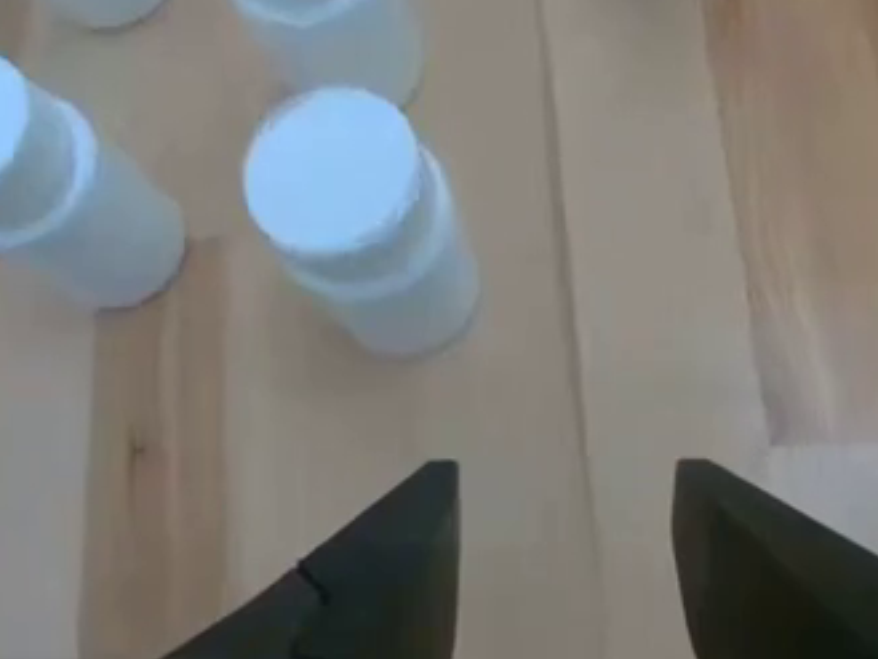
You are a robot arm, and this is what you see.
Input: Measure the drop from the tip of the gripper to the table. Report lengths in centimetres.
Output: 10.7 cm.
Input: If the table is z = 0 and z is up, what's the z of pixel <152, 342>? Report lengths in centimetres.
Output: 0.0 cm.
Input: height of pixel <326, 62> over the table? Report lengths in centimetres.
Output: 3.3 cm.
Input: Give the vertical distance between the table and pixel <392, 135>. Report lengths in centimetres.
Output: 7.0 cm.
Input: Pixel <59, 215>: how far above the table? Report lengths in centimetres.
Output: 5.0 cm.
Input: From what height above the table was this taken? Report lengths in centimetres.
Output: 21.7 cm.
